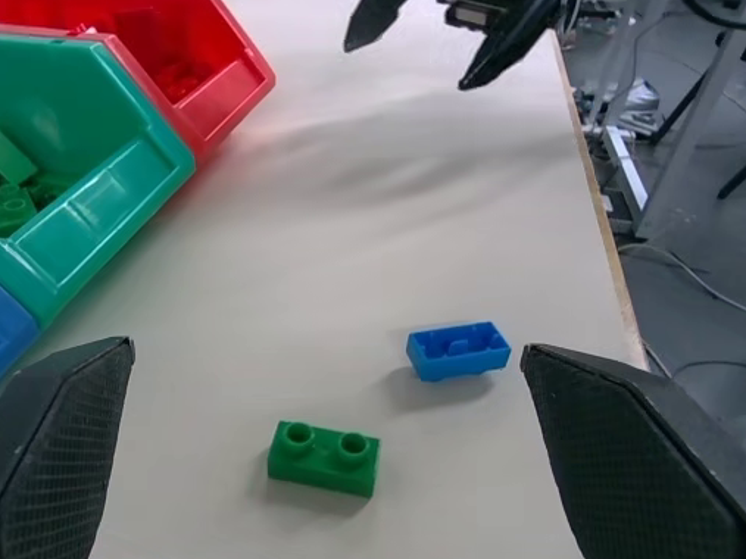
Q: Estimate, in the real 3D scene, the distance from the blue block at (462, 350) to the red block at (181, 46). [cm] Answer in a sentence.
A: It comes to 27.0 cm.
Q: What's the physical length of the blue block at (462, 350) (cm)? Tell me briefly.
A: 3.4 cm, roughly.
